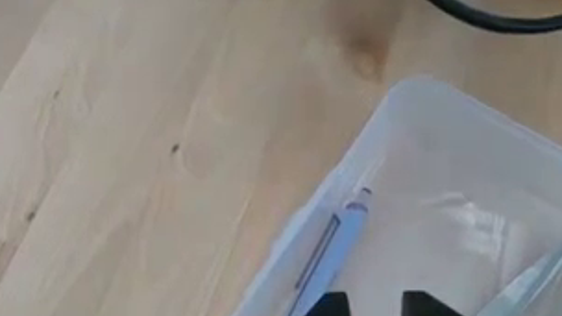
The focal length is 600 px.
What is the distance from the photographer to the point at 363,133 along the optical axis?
30.9 centimetres

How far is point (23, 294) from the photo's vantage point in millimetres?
279

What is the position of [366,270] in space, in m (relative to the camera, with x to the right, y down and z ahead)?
(0.042, 0.055, 0.287)

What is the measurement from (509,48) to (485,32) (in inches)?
0.69

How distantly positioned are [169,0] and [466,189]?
0.200 m

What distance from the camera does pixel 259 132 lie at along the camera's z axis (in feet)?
1.063

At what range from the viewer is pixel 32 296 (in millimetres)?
279

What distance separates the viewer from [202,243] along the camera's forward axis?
0.965 feet

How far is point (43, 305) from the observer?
27.7 centimetres

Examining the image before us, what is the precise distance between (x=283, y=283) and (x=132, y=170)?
0.319 ft

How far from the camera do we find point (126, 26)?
0.353 meters

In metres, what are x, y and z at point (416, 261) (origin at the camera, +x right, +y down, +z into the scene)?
(0.068, 0.051, 0.291)

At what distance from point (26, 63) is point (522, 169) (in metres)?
0.273

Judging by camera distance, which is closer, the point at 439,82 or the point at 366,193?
the point at 366,193

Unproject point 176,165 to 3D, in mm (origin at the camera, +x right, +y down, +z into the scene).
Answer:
(-53, 4, 313)

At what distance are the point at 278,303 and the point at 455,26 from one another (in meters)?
0.202

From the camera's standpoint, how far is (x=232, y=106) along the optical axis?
33.1cm

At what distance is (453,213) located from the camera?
1.000ft

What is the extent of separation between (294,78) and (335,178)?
7.2cm

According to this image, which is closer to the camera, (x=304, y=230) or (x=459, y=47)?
(x=304, y=230)

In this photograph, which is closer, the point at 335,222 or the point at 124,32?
the point at 335,222
